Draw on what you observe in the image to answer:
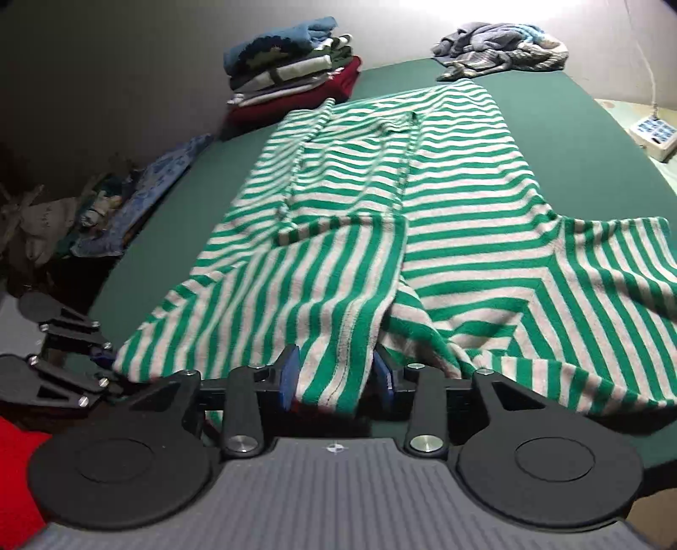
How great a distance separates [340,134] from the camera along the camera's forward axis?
40.4 centimetres

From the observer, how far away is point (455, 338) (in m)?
0.178

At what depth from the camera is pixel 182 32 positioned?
0.599 meters

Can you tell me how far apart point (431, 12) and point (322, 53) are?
30.6 centimetres

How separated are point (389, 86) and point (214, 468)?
0.626 meters

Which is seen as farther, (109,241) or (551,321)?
(109,241)

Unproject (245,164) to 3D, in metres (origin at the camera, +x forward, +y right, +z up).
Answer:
(0.485, -0.148, 0.181)

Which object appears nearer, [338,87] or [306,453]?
[306,453]

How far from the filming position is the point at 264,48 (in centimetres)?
46.9

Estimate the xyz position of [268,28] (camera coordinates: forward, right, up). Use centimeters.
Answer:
(59.3, -16.7, 60.9)

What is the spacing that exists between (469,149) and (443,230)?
0.129m

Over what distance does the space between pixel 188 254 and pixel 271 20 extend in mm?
631

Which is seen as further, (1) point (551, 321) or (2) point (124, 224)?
(2) point (124, 224)

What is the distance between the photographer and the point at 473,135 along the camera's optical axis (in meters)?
0.317

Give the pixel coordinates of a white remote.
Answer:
[653, 133]

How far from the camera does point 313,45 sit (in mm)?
473

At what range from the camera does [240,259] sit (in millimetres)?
279

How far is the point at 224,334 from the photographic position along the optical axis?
214 mm
